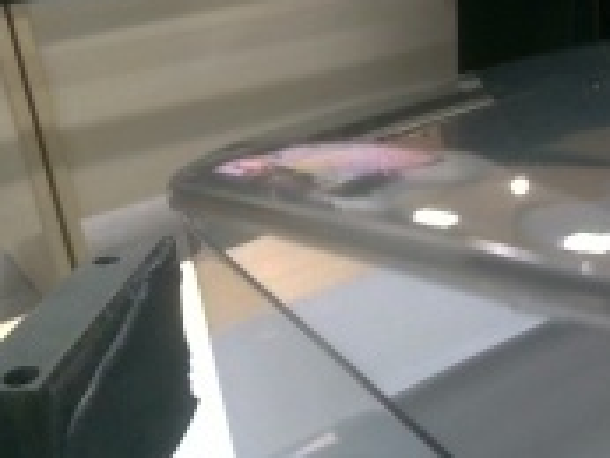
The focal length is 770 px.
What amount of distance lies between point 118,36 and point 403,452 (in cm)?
135.9

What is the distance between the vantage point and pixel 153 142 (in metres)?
1.488

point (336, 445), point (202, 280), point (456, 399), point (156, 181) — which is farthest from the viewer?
point (156, 181)

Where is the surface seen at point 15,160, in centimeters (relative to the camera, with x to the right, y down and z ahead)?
(-49.1, -11.7, 135.4)

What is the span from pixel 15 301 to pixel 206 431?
4.941ft

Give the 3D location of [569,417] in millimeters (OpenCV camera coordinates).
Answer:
(90, 64, 252)

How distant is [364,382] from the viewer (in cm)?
12.9

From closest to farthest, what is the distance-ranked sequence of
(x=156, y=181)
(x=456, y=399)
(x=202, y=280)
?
1. (x=202, y=280)
2. (x=456, y=399)
3. (x=156, y=181)

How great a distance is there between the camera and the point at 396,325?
309 millimetres

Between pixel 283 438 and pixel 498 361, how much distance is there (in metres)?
0.132

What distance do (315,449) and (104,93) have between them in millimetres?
1330

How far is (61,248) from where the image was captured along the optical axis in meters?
1.468

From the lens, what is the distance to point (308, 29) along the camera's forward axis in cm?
156.9

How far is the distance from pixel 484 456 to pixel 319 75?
4.710ft

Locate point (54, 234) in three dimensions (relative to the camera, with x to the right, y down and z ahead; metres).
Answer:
(-0.456, 0.010, 1.448)

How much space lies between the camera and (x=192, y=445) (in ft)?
0.854

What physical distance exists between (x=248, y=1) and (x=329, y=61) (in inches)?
8.95

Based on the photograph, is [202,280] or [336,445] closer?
[336,445]

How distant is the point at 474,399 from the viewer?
0.871 feet

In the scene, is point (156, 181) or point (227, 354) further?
point (156, 181)

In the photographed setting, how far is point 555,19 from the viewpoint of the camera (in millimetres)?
1362

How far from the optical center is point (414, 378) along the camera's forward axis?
0.917 ft

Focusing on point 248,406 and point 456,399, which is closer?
point 248,406
